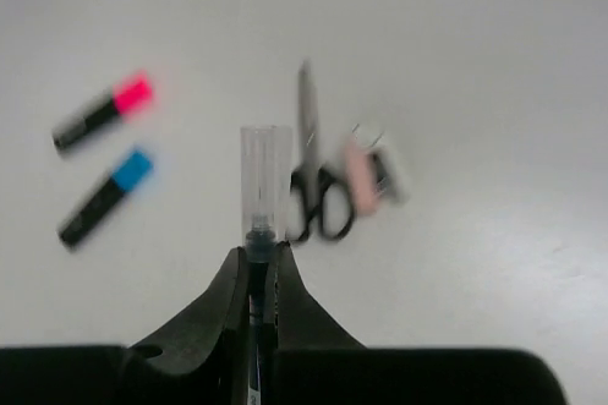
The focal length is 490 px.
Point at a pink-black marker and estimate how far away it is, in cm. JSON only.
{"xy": [120, 100], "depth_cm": 43.0}
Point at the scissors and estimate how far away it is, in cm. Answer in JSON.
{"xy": [312, 180], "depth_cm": 37.6}
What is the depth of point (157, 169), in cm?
41.9
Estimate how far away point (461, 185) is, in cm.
35.1
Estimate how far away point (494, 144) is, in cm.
35.3
